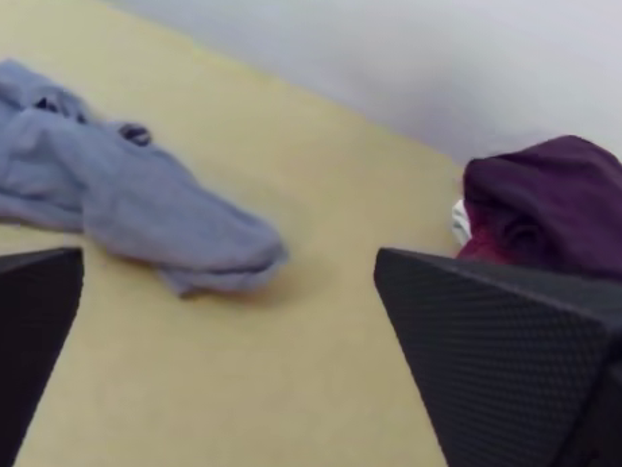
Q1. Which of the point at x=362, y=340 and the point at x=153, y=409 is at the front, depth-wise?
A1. The point at x=153, y=409, by the look of it.

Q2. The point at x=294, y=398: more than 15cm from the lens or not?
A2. yes

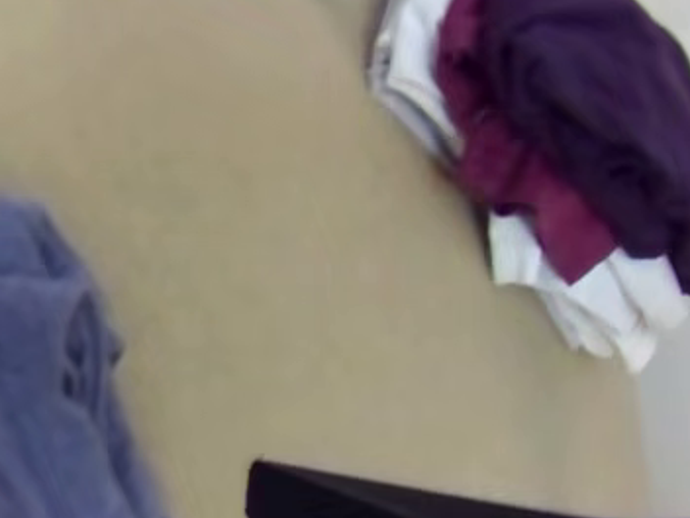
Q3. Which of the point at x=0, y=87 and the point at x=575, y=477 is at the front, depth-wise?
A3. The point at x=0, y=87, by the look of it.

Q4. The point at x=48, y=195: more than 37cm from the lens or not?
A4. no

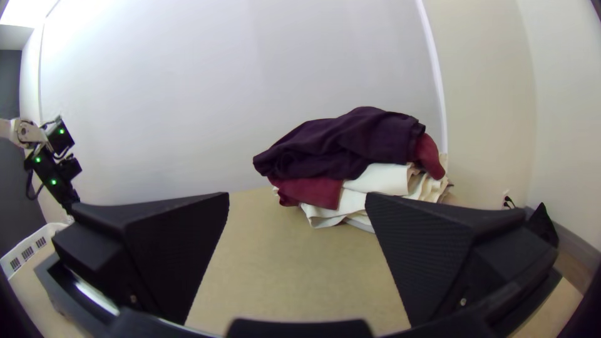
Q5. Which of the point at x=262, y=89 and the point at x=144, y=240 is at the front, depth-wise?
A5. The point at x=144, y=240, by the look of it.

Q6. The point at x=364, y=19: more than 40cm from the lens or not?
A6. yes

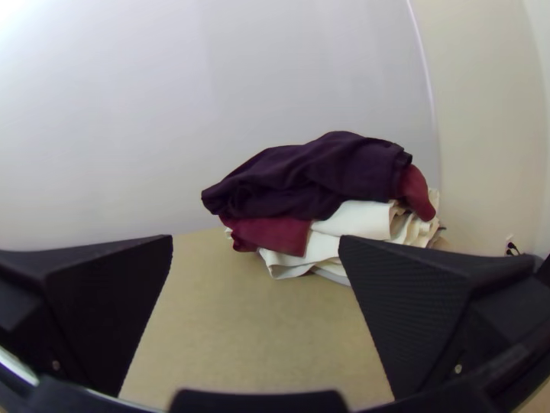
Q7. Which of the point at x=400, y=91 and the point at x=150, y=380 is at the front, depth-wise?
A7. The point at x=150, y=380, by the look of it.

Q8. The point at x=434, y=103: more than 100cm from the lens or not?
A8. no

